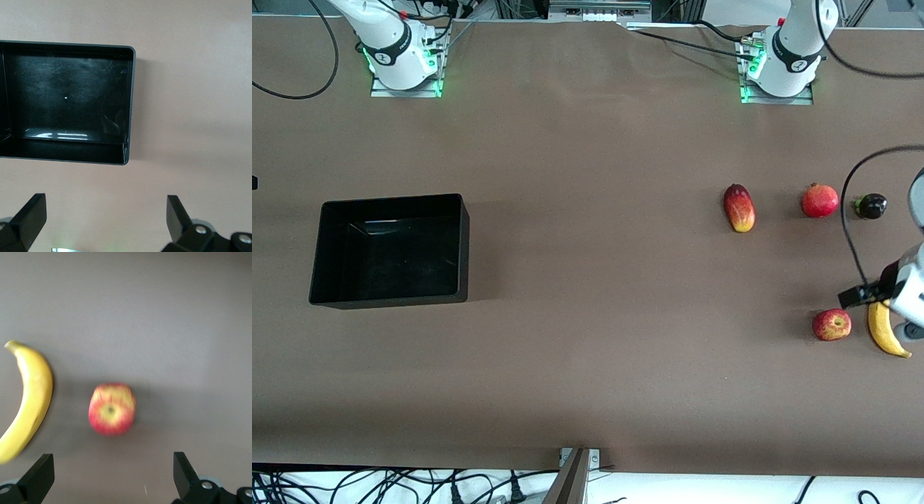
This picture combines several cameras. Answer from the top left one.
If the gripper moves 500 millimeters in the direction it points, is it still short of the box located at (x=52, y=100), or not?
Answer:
No
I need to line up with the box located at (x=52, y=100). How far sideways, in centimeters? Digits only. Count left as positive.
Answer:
+16.1
